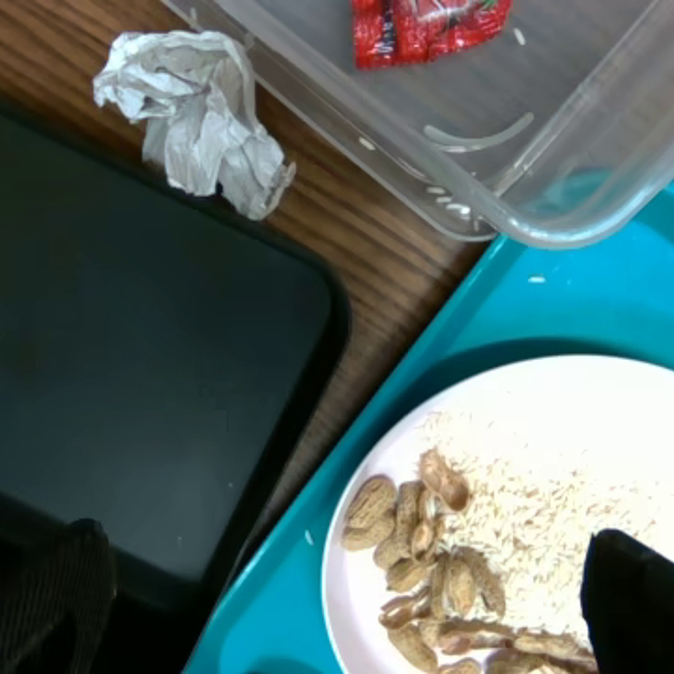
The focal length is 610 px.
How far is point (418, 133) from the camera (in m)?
0.221
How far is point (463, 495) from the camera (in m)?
0.235
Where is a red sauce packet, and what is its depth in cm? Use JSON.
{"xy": [409, 30], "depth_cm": 19.6}
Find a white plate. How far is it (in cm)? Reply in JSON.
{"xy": [620, 405], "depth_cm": 22.8}
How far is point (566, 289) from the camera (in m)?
0.229
